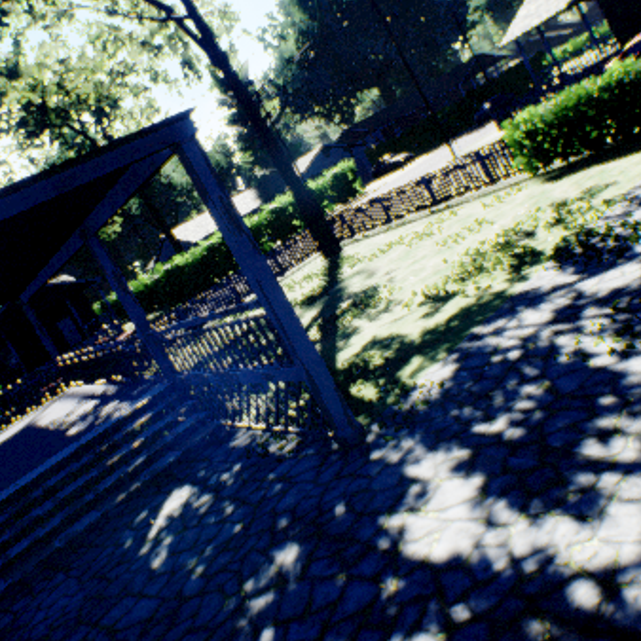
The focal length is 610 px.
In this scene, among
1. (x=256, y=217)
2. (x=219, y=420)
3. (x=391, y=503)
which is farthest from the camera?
(x=256, y=217)

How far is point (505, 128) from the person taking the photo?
56.7 ft

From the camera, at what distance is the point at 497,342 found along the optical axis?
8.35 m

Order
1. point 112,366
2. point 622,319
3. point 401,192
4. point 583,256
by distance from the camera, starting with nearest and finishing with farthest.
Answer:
1. point 622,319
2. point 583,256
3. point 112,366
4. point 401,192

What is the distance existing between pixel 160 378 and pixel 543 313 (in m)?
7.35

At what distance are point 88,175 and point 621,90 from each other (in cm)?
1343

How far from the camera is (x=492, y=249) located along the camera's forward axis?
41.5ft

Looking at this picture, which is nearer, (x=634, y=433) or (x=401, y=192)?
(x=634, y=433)

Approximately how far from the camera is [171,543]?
7.65 m

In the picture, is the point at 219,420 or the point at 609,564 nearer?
the point at 609,564

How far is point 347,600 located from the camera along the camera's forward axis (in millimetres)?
5115

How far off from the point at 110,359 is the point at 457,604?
11705 mm

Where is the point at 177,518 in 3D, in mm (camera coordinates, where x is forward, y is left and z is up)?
(8247, 1960, -2626)

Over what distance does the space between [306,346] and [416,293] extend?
18.6ft

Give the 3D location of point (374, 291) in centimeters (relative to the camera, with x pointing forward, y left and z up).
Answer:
(1490, -124, 77)

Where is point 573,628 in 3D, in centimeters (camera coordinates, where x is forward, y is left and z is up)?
(394, -146, -179)

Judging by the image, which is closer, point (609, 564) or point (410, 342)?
point (609, 564)

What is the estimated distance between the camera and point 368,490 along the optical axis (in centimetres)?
651

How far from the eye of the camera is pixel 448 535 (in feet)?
17.2

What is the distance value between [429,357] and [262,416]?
2.67m

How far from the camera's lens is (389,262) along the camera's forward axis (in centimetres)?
1723

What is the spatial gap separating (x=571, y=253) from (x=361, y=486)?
576cm

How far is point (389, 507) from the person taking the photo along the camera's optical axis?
6036 millimetres
